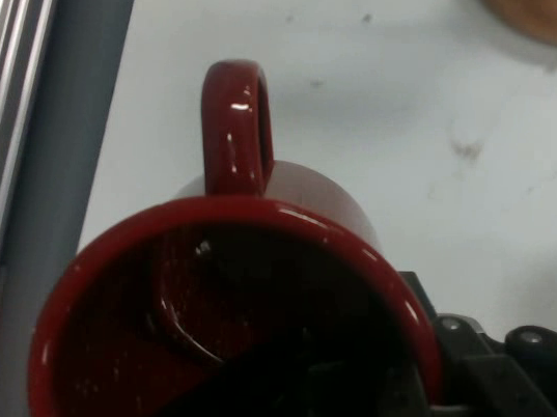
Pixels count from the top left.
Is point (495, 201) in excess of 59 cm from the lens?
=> no
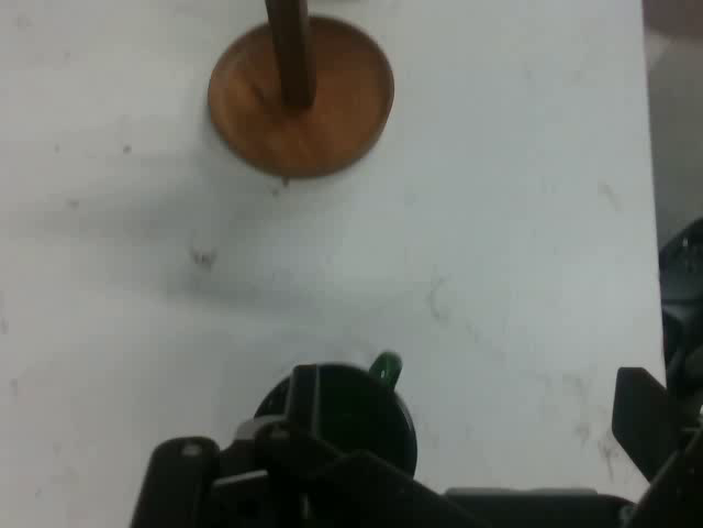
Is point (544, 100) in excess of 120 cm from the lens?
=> no
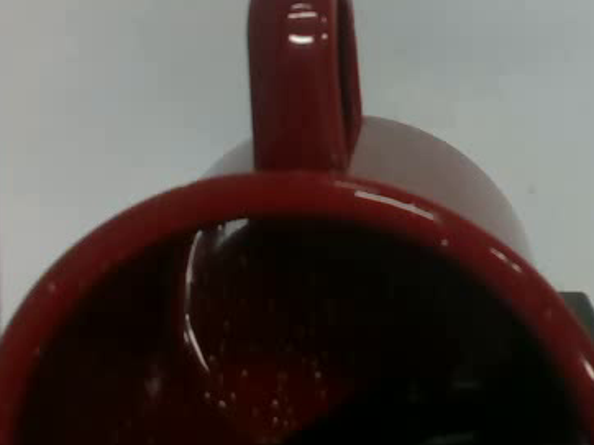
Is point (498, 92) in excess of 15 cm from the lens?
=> yes
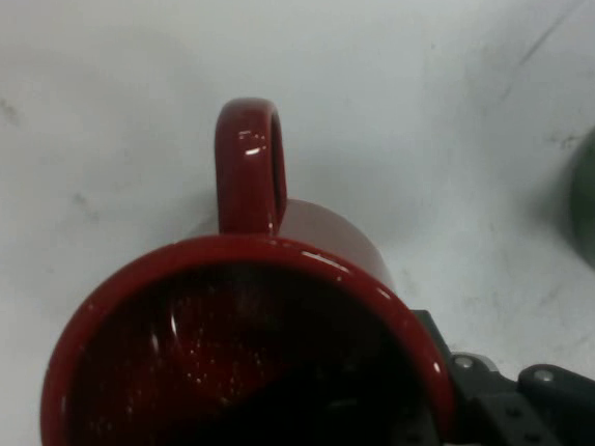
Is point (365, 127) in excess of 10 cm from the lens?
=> yes
